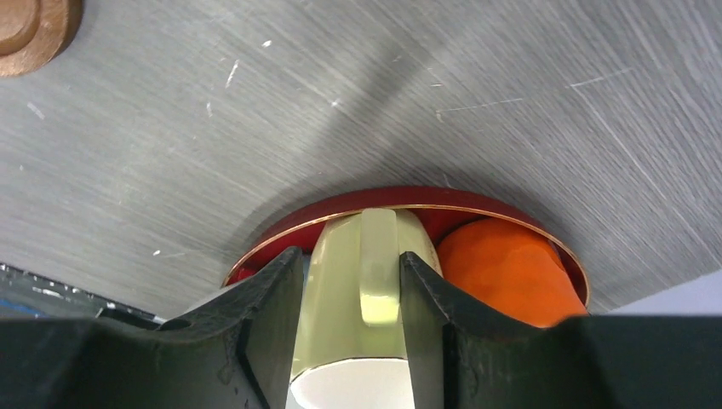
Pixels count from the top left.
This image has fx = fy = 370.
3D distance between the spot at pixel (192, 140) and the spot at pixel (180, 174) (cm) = 3
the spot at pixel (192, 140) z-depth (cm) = 21
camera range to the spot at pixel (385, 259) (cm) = 16
